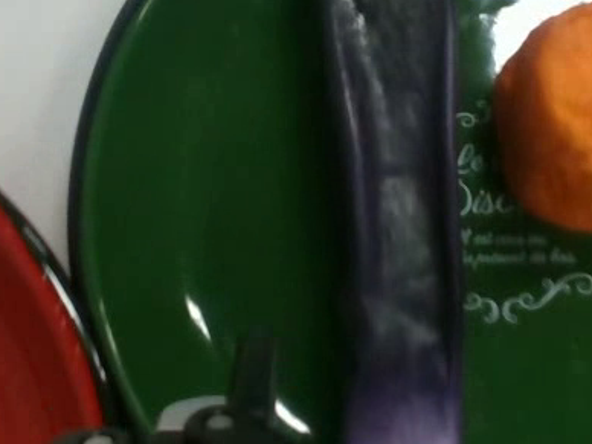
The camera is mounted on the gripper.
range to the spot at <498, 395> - 26.2cm
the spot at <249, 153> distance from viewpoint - 27.3cm
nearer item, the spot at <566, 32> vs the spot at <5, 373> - the spot at <566, 32>
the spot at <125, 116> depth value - 26.1cm
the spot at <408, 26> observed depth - 24.7cm
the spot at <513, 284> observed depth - 26.5cm
